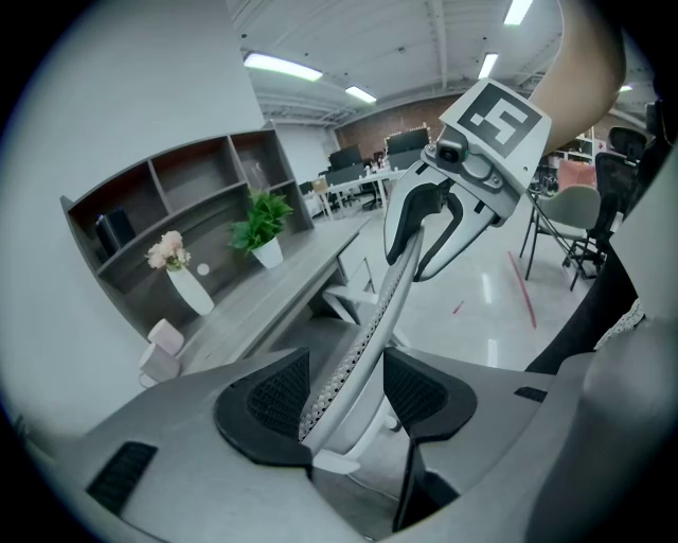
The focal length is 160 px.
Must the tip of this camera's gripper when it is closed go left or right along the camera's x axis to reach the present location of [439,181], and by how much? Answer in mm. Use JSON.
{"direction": "right", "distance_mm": 89}

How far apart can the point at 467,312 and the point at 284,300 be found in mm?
1144

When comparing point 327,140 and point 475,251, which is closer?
point 475,251

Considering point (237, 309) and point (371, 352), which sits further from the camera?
point (237, 309)

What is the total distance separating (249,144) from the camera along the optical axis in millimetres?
612

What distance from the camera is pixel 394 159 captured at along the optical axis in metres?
2.110

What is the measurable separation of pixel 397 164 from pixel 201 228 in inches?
102.15

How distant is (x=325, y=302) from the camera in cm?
83.8

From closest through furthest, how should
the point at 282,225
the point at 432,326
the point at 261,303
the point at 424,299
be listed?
the point at 261,303 → the point at 282,225 → the point at 432,326 → the point at 424,299

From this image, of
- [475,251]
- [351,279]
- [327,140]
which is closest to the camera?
[351,279]

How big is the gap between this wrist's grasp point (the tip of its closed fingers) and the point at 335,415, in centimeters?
5.4

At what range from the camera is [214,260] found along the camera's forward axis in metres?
0.596

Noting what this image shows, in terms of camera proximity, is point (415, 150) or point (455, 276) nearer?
point (455, 276)

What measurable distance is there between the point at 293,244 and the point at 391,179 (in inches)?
96.76

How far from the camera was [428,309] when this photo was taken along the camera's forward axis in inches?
41.82

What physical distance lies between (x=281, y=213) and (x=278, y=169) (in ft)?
1.193

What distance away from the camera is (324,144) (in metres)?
4.535

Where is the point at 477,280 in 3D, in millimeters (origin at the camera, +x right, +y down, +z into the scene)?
(1093, 83, 1070)

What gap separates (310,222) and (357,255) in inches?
14.11

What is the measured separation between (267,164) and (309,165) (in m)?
4.333

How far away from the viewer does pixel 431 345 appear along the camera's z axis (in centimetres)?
84.9

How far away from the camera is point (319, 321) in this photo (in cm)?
90.2

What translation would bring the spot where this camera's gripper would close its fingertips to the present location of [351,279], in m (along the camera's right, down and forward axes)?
(0.032, -0.012, 0.610)

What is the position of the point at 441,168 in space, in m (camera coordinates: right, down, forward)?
(0.099, -0.103, 0.130)

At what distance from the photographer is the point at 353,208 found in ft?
13.450

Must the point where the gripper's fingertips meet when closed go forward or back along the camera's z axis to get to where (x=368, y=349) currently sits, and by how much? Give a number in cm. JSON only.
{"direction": "back", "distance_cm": 2.7}

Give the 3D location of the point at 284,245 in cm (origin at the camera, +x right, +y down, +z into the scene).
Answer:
(-30.2, -12.9, 80.0)
